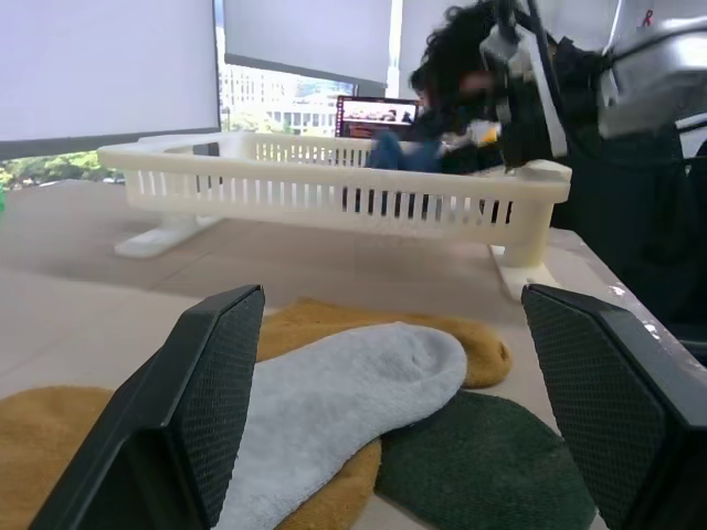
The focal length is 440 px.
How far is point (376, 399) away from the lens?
0.196m

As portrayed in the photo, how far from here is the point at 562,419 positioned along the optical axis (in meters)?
0.085

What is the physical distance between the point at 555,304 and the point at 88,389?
22.2cm

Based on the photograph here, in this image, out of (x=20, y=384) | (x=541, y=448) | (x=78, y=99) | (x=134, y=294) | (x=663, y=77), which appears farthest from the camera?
(x=78, y=99)

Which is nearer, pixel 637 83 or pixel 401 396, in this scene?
pixel 401 396

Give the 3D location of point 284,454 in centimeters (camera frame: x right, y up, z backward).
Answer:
(-2.7, -7.3, -16.7)

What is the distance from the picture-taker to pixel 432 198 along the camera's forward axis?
30.3 centimetres

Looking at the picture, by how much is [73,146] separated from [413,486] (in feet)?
3.170

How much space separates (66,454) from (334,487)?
11.0cm

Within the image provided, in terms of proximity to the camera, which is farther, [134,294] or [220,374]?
[134,294]

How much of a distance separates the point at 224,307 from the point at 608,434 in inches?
2.69

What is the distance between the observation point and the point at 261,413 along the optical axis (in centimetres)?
18.1

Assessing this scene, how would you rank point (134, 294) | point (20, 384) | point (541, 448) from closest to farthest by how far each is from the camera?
point (541, 448) < point (20, 384) < point (134, 294)

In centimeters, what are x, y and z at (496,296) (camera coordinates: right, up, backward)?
(12.1, -2.5, -36.6)

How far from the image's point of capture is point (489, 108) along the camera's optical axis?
33.9cm

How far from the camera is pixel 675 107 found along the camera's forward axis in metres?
0.286

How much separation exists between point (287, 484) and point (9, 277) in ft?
1.083

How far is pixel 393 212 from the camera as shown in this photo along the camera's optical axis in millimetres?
332

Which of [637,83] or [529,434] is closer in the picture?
[529,434]

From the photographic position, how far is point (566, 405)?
0.273 ft

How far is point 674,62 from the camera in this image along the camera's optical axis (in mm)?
270

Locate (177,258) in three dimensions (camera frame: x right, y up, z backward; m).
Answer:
(-0.166, 0.007, -0.408)

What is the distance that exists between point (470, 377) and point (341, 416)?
83 mm
